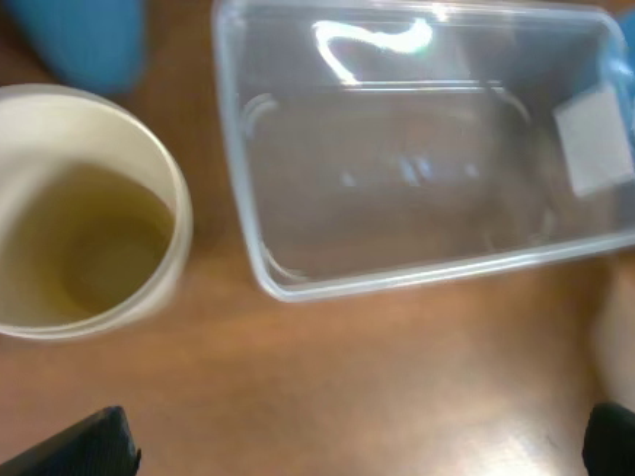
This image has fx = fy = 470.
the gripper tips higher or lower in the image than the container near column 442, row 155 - Lower
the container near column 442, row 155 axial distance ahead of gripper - 35 cm
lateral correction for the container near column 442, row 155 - Right: 7 cm
